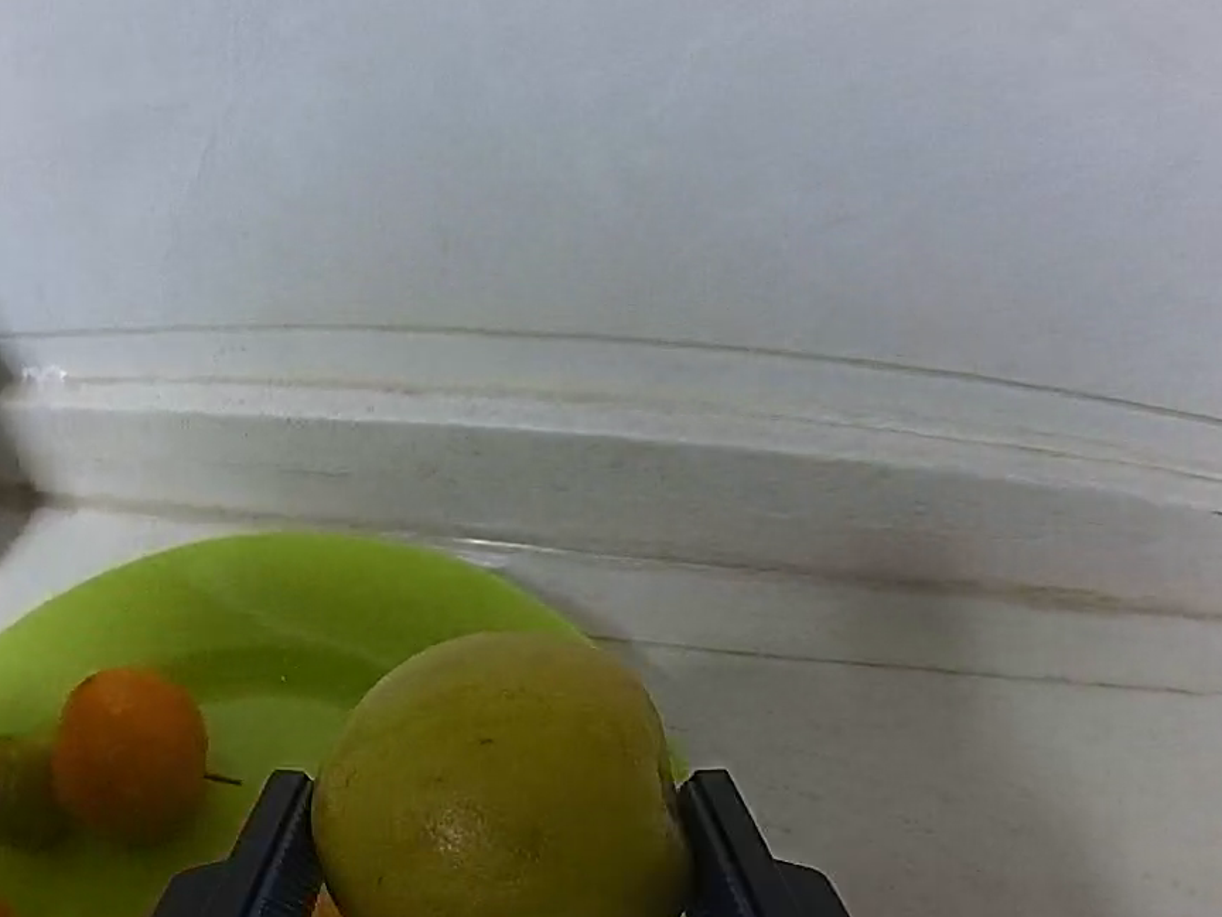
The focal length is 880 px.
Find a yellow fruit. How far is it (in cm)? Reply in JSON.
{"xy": [497, 835], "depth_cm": 9.7}
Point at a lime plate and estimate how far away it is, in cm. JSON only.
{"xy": [276, 631], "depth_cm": 22.4}
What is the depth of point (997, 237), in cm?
16.8
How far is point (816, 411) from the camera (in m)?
0.21
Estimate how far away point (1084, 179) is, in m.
0.15
